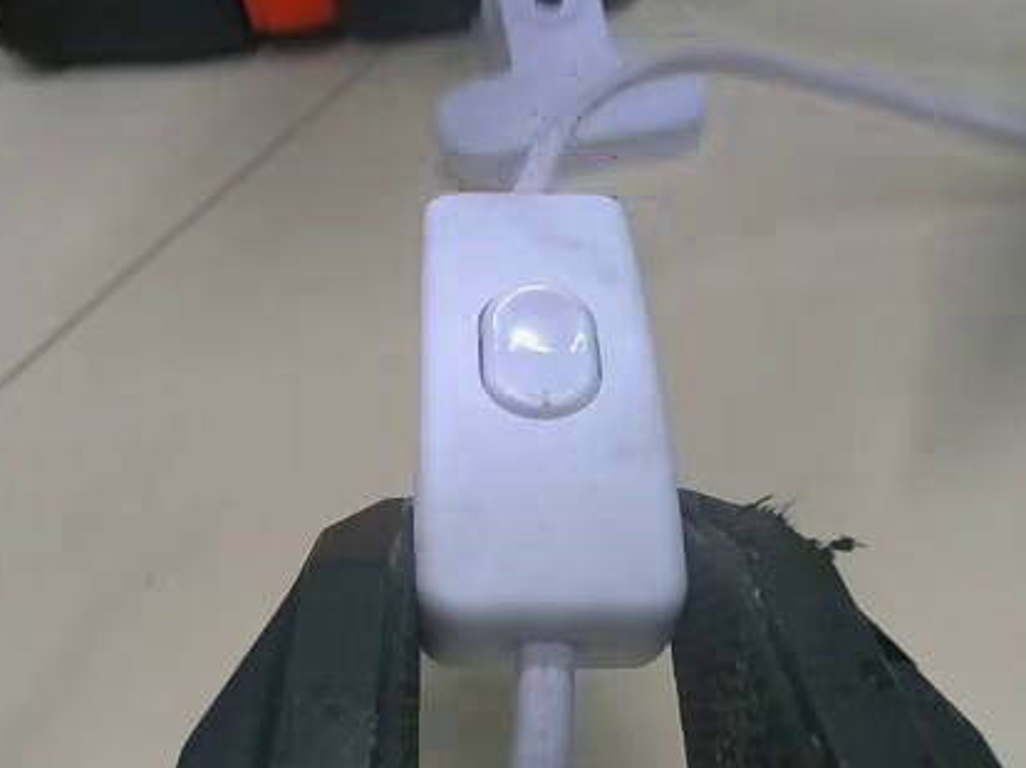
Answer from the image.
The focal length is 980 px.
Input: If both were moved onto an empty tray, which would take up more of its surface, the oval rocker button at column 541, row 348 or the switch?
Output: The switch
Input: Does the switch need a smaller clear spot on the shelf than the oval rocker button at column 541, row 348 before the robot sets it down?
Output: No
